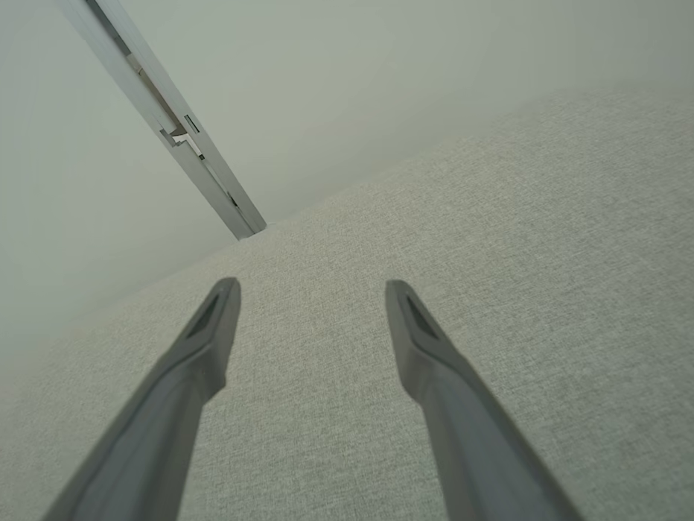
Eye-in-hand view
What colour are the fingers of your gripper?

Grey

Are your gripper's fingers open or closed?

Open

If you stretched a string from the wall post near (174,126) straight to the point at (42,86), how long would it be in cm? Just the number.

22.7

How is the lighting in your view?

The light is soft and rather dim, with no harsh shadows.

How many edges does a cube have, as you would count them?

A cube has twelve edges.

